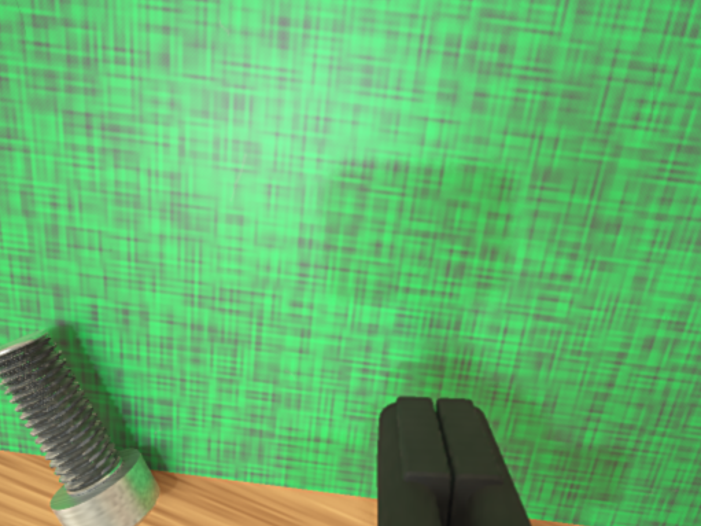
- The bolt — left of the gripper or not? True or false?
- True
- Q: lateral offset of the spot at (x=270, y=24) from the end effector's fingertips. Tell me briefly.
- Something like 4 cm to the left.
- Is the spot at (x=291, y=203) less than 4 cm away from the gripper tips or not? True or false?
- False
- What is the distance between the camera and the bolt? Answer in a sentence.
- The depth is 12 cm.
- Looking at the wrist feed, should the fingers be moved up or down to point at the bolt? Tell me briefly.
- Down, in the camera frame.
